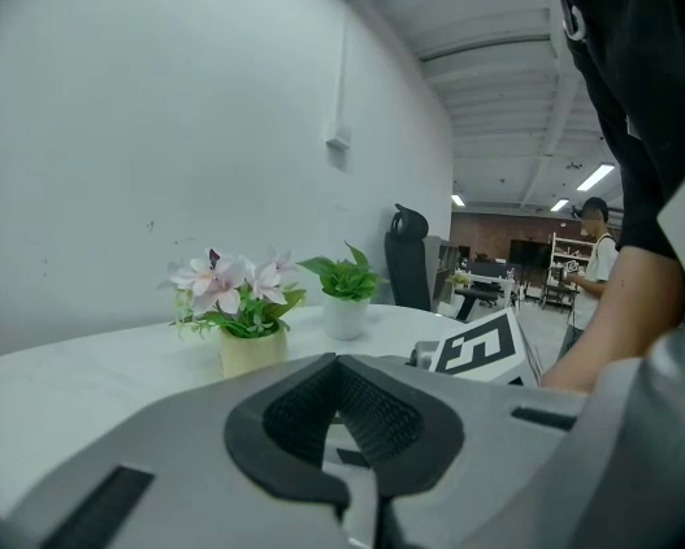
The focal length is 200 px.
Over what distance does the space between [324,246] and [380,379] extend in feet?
1.987

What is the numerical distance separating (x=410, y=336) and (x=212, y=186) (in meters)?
0.578

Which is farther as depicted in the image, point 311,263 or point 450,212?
point 450,212

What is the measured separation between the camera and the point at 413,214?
87.3 centimetres

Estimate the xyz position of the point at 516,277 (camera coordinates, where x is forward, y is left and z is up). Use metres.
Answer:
(4.092, -4.444, -0.138)

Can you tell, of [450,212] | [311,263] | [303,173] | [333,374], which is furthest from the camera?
[450,212]

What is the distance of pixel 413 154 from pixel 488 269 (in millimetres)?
3387

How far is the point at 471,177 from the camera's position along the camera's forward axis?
3.527 metres

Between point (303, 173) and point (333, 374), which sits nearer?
point (333, 374)

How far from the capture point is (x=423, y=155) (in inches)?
47.53

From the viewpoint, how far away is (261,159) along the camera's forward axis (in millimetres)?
434

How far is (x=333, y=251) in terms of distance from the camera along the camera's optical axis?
27.70 inches

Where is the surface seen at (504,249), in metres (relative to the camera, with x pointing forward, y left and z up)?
(4.478, -4.443, 0.639)

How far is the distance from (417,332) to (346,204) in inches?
19.81

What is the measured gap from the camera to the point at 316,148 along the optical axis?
21.70 inches

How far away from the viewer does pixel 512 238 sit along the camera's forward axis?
4320 millimetres

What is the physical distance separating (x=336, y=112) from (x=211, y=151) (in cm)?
46.5

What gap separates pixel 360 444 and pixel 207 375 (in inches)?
10.62

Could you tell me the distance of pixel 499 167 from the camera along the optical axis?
2708mm

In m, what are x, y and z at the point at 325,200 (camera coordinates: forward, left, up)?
(0.627, 0.056, 0.246)

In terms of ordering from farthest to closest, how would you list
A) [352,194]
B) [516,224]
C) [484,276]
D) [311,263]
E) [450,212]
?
[516,224] > [484,276] > [450,212] > [352,194] > [311,263]

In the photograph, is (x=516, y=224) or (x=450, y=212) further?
(x=516, y=224)

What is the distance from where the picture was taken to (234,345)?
22.7cm
